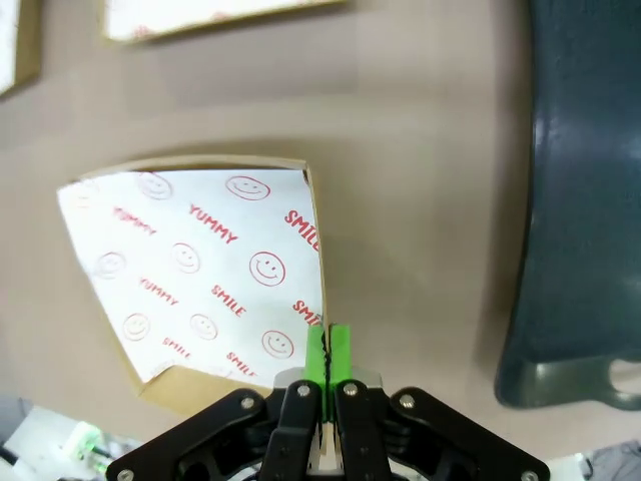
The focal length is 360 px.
Given pixel <65, 374> and pixel <578, 191>, the farther one from the lens is pixel <65, 374>.
From the lens, pixel <31, 234> is about 21 cm away.
Pixel <161, 318> appears at a camera distance of 18 cm.
